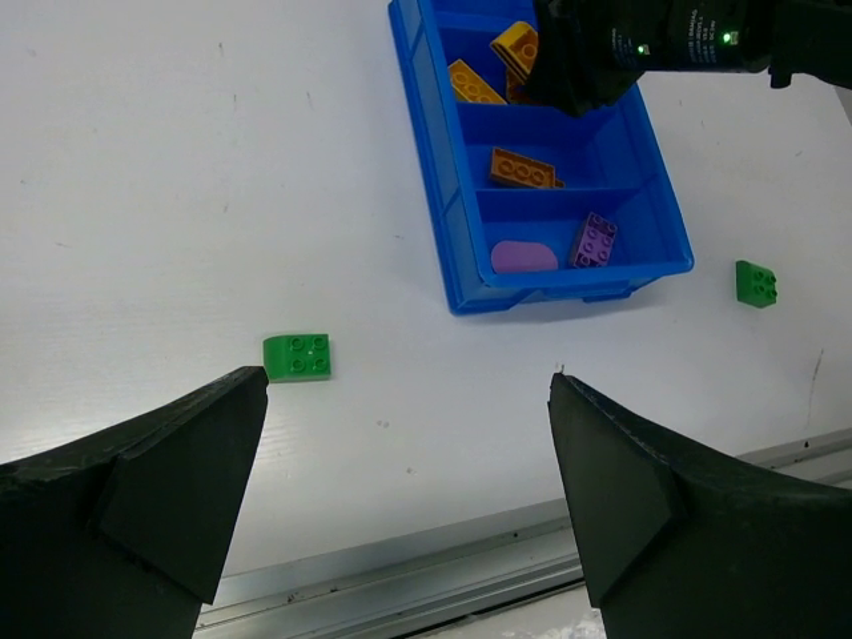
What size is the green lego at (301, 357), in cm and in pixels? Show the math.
True size ≈ 4.7 cm
Opposite edges: (263, 360), (328, 356)
Size in pixels = √((328 − 263)² + (360 − 356)²) = 65 px
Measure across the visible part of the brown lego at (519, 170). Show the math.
True size ≈ 6.3 cm
Opposite edges: (492, 164), (555, 179)
Size in pixels = √((555 − 492)² + (179 − 164)²) = 65 px
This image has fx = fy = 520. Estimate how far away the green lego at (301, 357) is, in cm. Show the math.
Distance from the camera = focal length × true size ÷ size in pixels = 520 × 4.7 ÷ 65 = 37.6 cm
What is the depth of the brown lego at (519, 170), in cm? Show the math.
Distance from the camera = focal length × true size ÷ size in pixels = 520 × 6.3 ÷ 65 = 50.4 cm
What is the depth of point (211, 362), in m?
0.380
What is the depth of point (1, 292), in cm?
35.4
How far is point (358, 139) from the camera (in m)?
0.471
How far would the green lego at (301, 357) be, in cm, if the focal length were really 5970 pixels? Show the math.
Distance from the camera = focal length × true size ÷ size in pixels = 5970 × 4.7 ÷ 65 = 431.7 cm
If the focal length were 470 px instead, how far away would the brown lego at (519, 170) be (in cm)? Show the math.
Distance from the camera = focal length × true size ÷ size in pixels = 470 × 6.3 ÷ 65 = 45.6 cm
